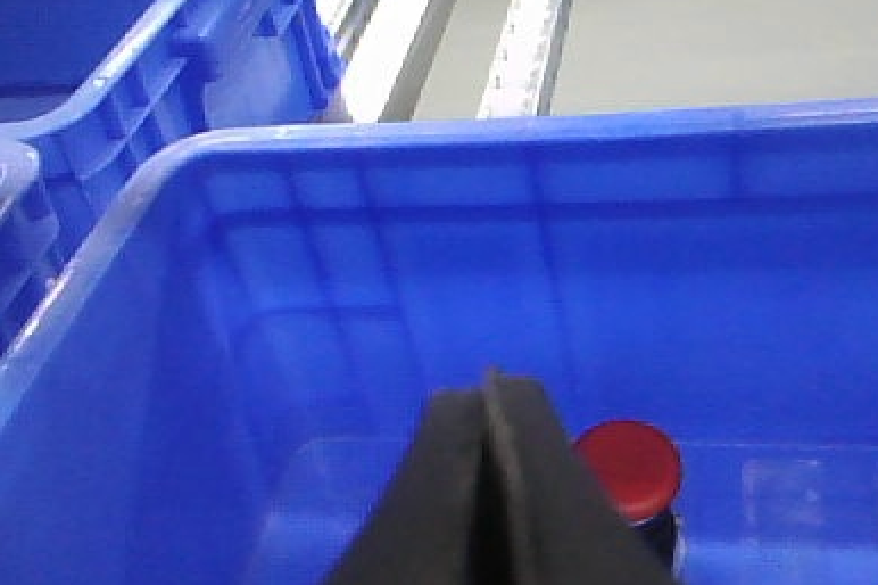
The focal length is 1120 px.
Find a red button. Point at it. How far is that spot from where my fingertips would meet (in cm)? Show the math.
Where the fingertips would meet: at (492, 470), depth ≈ 11.7 cm
Red button: at (635, 460), depth ≈ 37.6 cm
Ahead = object depth - fingertip depth = 37.6 - 11.7 = 25.9 cm
Right of the fingertips ≈ 5.5 cm
Down from the fingertips ≈ 6.8 cm
Straight-line distance = sqrt(ahead^2 + right^2 + down^2) = sqrt(25.9^2 + 5.5^2 + 6.8^2) = 27.3 cm
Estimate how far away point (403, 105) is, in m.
0.760
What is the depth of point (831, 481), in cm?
44.0
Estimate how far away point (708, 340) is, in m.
0.430
